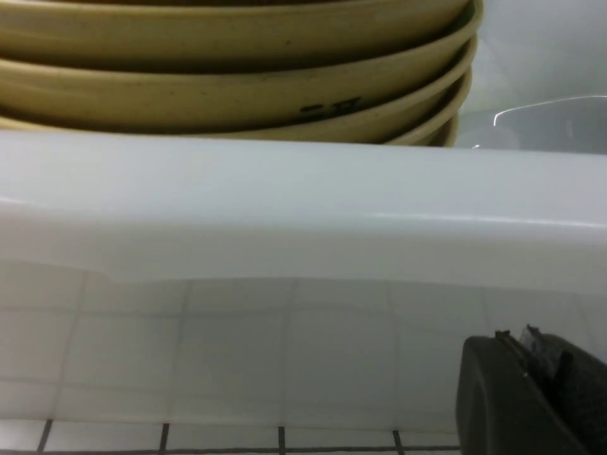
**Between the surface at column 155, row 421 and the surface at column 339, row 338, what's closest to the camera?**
the surface at column 339, row 338

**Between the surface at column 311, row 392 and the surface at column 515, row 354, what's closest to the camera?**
the surface at column 515, row 354

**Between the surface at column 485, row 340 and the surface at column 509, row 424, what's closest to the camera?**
the surface at column 509, row 424

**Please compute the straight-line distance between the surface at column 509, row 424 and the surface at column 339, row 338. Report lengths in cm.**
9.5 centimeters

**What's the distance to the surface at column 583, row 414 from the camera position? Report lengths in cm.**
9.2 centimeters

